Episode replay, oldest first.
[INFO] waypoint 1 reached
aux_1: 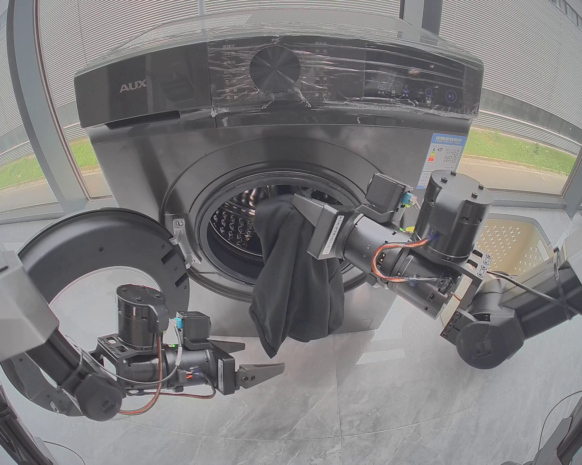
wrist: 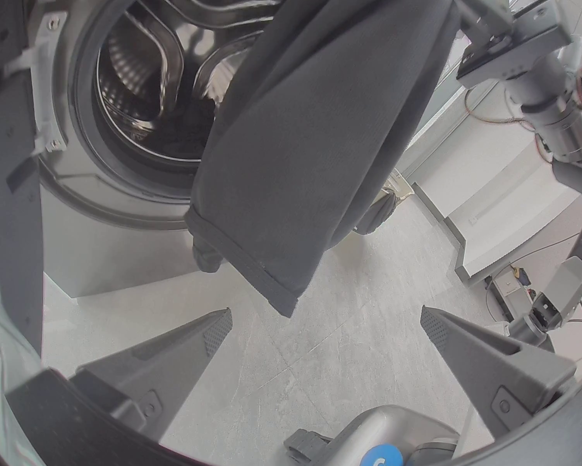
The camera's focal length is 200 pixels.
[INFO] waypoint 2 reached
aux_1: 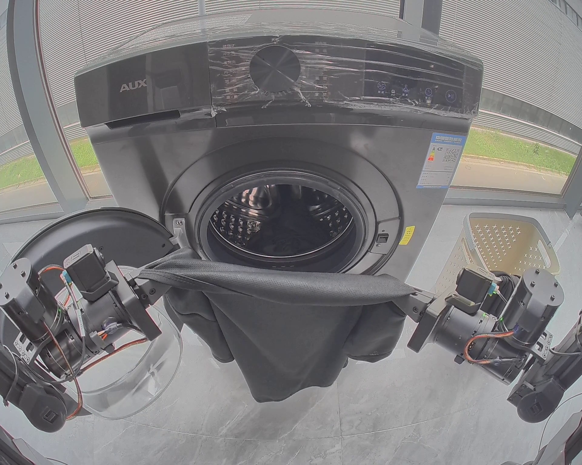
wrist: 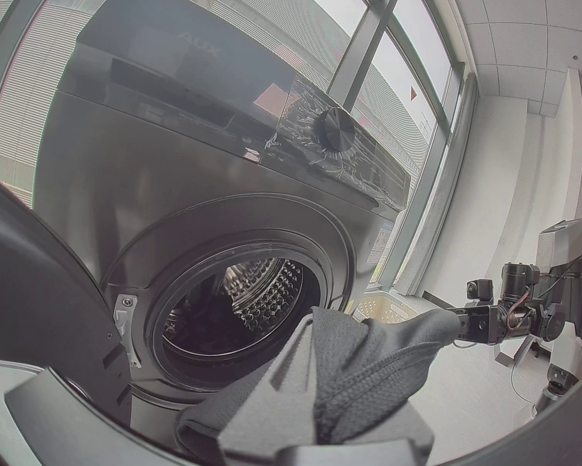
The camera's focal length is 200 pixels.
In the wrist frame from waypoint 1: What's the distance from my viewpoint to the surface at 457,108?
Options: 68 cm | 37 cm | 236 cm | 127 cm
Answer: 127 cm
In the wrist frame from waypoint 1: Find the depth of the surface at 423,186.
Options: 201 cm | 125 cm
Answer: 201 cm
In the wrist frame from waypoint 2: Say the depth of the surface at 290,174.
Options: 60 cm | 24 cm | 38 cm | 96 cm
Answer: 24 cm
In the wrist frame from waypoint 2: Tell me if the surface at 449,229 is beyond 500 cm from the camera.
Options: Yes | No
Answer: No
